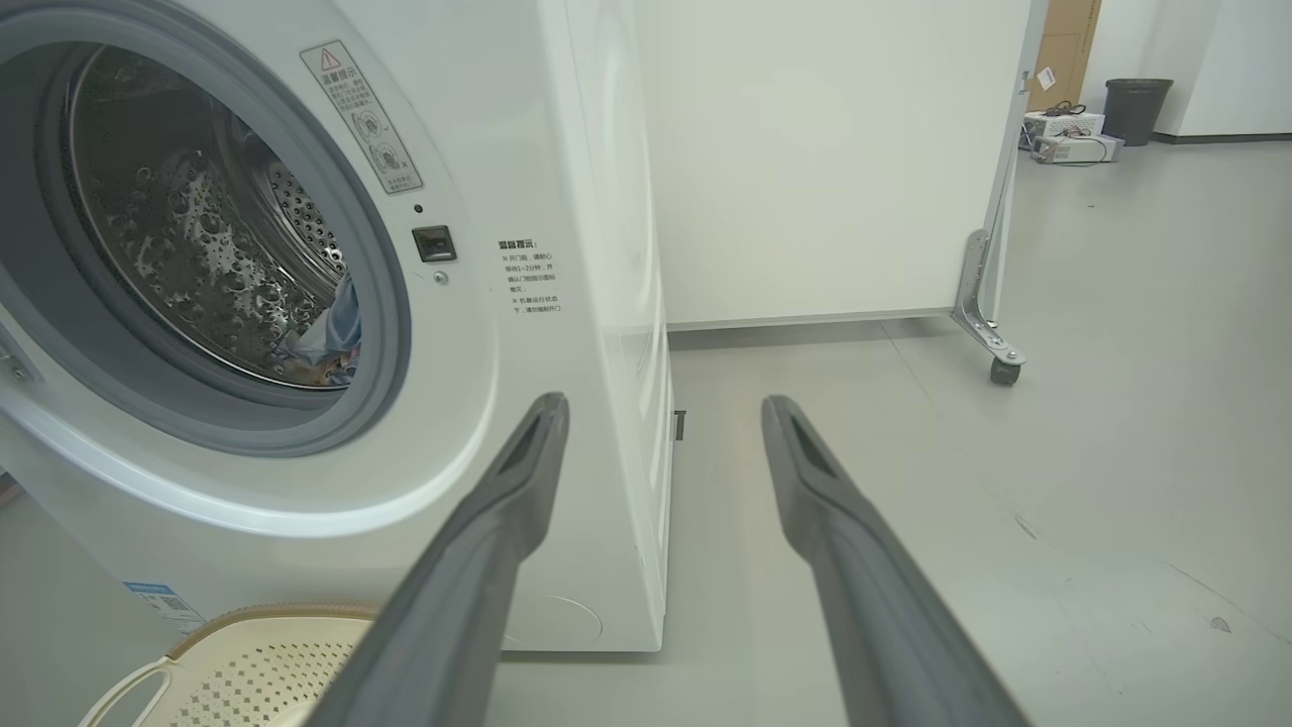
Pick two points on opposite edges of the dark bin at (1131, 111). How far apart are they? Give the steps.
Real size: about 23.8 cm
Endpoints: (1104, 110), (1158, 113)
Size in pixels = sqrt((1158 - 1104)^2 + (113 - 110)^2) = 54 px
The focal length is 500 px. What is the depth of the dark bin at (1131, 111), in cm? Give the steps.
Distance = focal length * real size / size in pixels = 500 * 23.8 / 54 = 220.4 cm
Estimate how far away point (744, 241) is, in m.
0.870
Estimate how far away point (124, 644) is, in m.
0.560
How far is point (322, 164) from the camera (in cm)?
26.4
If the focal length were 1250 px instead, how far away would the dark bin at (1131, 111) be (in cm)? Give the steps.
Distance = focal length * real size / size in pixels = 1250 * 23.8 / 54 = 550.9 cm
